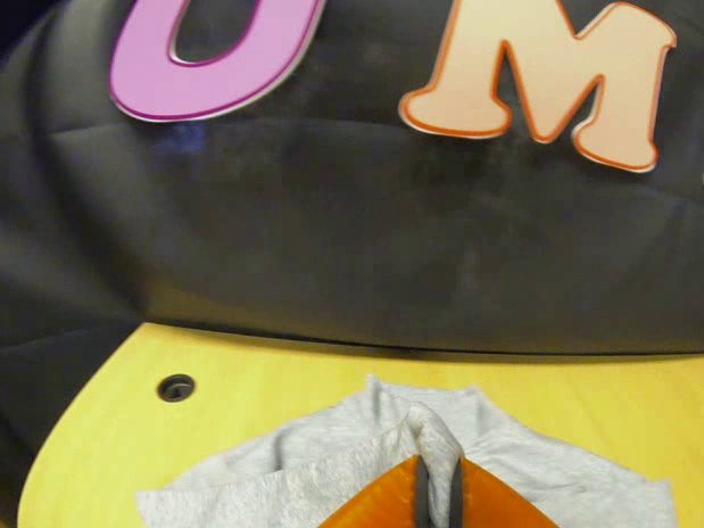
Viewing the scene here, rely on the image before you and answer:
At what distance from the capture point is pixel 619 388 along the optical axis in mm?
378

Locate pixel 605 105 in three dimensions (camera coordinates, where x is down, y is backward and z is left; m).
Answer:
(-0.220, -0.303, -0.265)

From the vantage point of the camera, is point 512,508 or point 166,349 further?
point 166,349

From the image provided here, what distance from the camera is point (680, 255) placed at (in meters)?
0.361

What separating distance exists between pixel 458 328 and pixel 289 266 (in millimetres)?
231

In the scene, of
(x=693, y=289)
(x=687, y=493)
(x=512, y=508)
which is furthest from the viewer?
(x=693, y=289)

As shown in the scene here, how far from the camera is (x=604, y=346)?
0.444 m

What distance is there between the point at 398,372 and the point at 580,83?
0.453 metres

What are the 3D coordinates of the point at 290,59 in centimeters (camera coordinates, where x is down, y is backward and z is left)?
(-22.1, -29.7, 7.3)

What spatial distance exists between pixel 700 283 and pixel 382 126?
0.542 m

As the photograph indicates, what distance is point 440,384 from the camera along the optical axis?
42.2 centimetres

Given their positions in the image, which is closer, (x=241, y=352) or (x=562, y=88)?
(x=562, y=88)

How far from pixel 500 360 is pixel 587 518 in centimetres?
29.8

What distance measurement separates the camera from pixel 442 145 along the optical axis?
0.342 meters

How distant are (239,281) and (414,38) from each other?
1.157 feet

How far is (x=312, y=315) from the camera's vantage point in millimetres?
444

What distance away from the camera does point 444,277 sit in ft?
1.367

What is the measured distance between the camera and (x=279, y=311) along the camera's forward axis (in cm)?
44.4

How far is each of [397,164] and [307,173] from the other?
0.090 meters

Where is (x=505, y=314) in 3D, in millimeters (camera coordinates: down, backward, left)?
(74, -439, -199)

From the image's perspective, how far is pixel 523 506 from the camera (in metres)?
0.080

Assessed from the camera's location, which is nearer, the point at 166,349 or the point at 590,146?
the point at 590,146

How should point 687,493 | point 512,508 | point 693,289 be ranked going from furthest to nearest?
point 693,289
point 687,493
point 512,508
